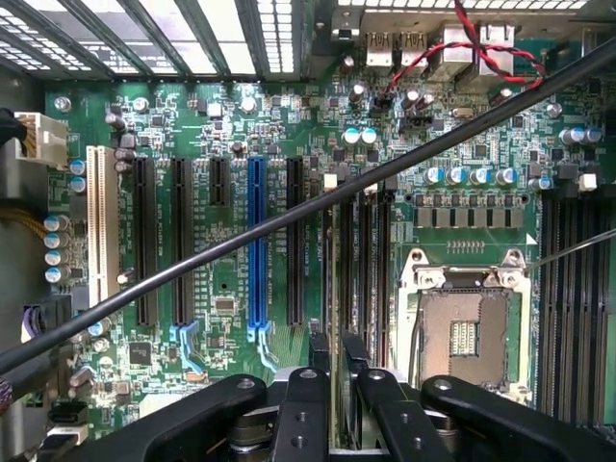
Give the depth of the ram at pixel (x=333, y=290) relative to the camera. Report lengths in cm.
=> 20.8cm
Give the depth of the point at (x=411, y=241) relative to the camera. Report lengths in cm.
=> 21.3cm
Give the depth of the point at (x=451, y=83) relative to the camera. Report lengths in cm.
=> 20.9cm
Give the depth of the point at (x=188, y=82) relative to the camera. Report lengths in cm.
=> 20.6cm
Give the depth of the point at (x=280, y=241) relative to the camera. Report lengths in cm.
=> 21.1cm
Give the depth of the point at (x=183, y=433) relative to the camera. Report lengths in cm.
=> 8.5cm
